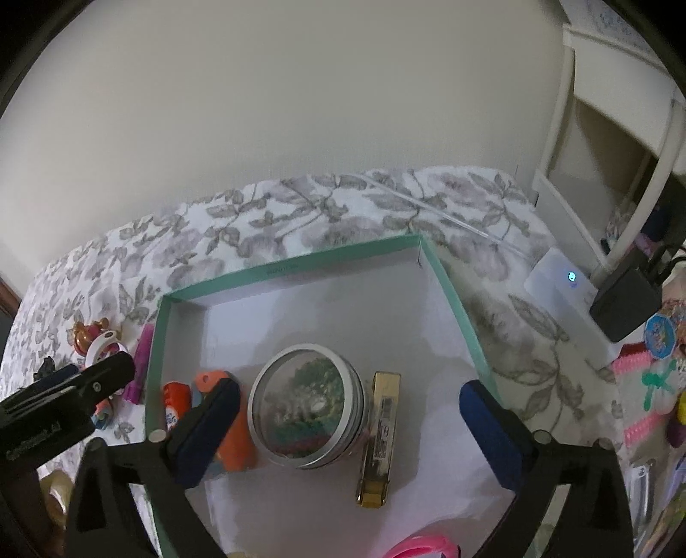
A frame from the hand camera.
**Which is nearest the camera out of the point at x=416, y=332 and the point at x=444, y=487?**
The point at x=444, y=487

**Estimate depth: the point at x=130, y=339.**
20.7 centimeters

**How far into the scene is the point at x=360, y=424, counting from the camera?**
13.1 centimeters

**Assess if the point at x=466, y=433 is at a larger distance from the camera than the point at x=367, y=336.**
No

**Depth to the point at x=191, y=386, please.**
17.5 centimeters

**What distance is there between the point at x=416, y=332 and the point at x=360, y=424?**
8.2 centimeters

